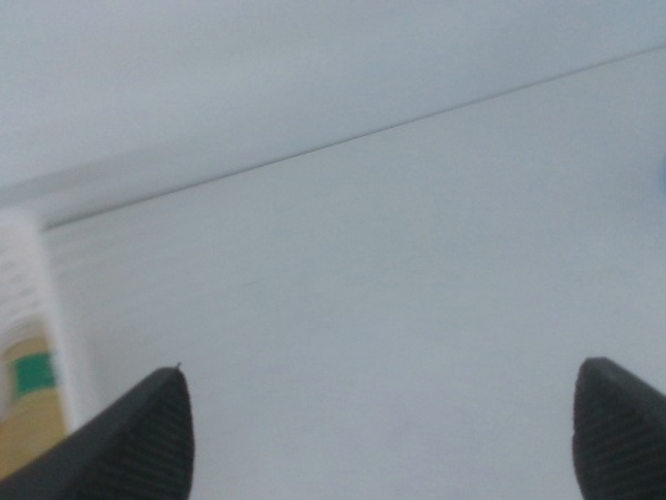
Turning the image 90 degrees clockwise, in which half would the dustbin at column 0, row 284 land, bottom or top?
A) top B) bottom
A)
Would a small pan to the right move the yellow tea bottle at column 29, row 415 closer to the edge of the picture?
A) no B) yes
B)
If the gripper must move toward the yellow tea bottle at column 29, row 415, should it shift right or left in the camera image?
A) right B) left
B)
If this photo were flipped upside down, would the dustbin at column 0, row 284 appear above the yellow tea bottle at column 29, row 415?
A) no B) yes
A)
